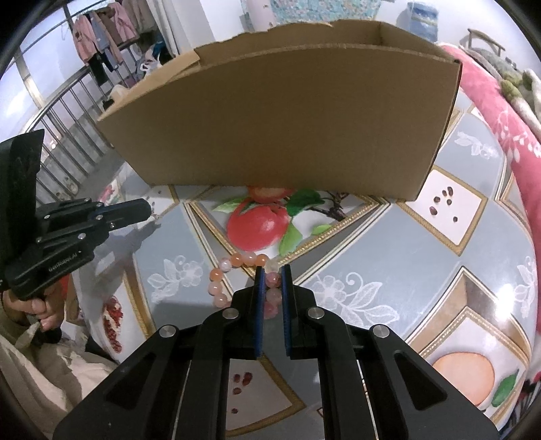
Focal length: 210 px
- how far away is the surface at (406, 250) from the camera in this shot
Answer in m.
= 0.124
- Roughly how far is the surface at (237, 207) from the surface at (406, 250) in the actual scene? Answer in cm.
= 13.9
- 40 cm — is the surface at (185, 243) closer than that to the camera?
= Yes
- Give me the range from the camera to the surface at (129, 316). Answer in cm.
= 14.4
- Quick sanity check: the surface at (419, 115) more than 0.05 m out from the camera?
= Yes
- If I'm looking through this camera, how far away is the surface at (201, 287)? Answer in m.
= 0.146
